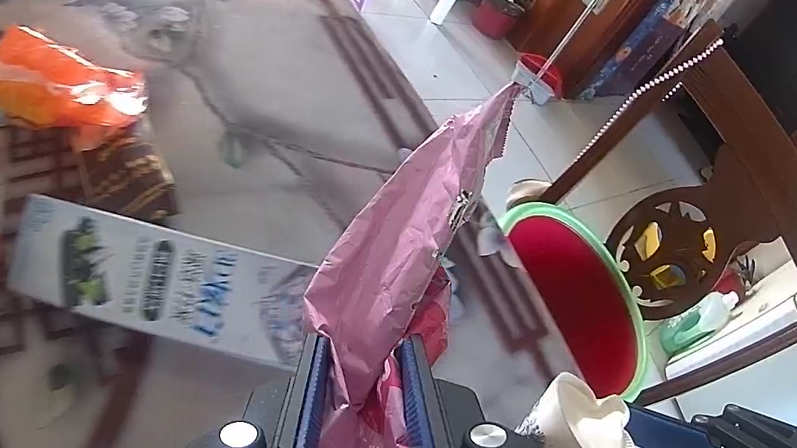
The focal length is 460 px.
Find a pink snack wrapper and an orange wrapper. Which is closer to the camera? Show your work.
Pink snack wrapper: at (382, 288), depth: about 12.3 cm
Orange wrapper: at (39, 84), depth: about 19.9 cm
Compare the depths: 12.3 < 19.9
Answer: pink snack wrapper
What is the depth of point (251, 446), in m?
0.07
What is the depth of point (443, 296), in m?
0.14
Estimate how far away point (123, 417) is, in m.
0.19
